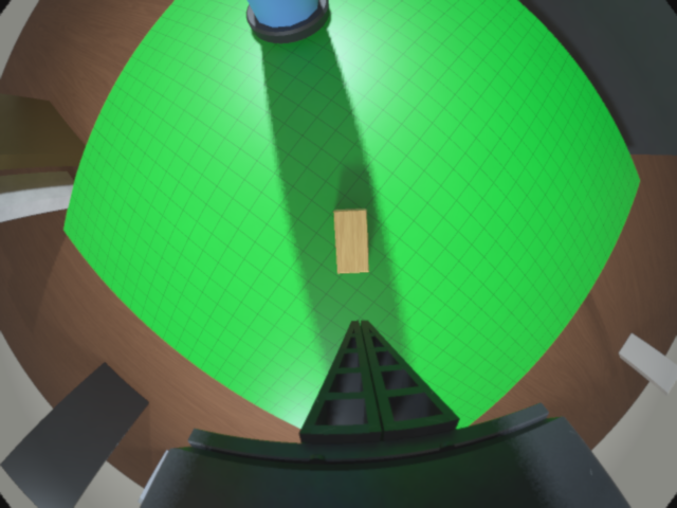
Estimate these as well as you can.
the spot at pixel <99, 298> → the block near <351, 240> length ... 1.526 meters
the block near <351, 240> depth ... 0.234 meters
camera range gap the spot at pixel <127, 389> over the spot at pixel <211, 316> ... 0.791 meters
